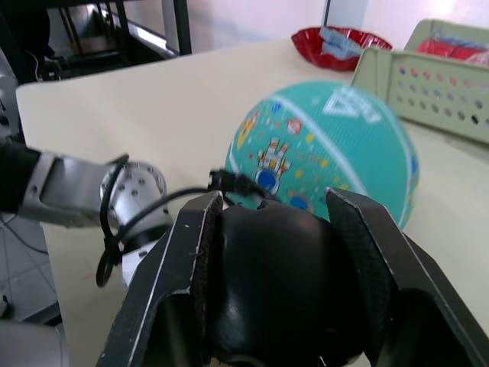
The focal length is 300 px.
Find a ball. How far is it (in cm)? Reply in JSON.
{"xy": [316, 137], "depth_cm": 21.7}
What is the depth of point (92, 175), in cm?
26.5
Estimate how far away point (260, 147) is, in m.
0.233
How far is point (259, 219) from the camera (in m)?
0.079
